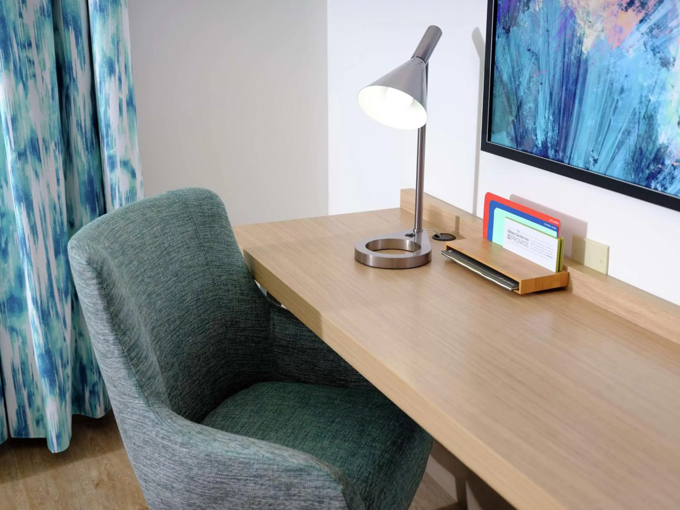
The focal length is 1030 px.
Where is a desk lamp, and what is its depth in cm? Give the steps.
Location: (401, 115)
Opposite edges: (395, 268), (428, 27)
Size in the image = √((428 - 395)² + (268 - 27)²) = 243 px
Actual size ≈ 51.8 cm
Depth = focal length × actual size / size in the image = 1030 × 51.8 / 243 = 219.6 cm
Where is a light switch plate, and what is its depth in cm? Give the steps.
Location: (590, 253)
Opposite edges: (571, 240), (608, 266)
Size in the image = √((608 - 571)² + (266 - 240)²) = 45 px
Actual size ≈ 9.2 cm
Depth = focal length × actual size / size in the image = 1030 × 9.2 / 45 = 210.6 cm
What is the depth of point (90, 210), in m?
2.647
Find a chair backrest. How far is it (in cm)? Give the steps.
Location: (171, 303)
Opposite edges: (132, 205), (211, 407)
Size in the image = √((211 - 132)² + (407 - 205)²) = 217 px
Actual size ≈ 42.5 cm
Depth = focal length × actual size / size in the image = 1030 × 42.5 / 217 = 201.7 cm
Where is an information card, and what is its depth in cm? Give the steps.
Location: (532, 244)
Opposite edges: (505, 228), (559, 260)
Size in the image = √((559 - 505)² + (260 - 228)²) = 63 px
Actual size ≈ 12.9 cm
Depth = focal length × actual size / size in the image = 1030 × 12.9 / 63 = 210.9 cm
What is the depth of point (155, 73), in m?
2.863
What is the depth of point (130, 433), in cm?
180.4
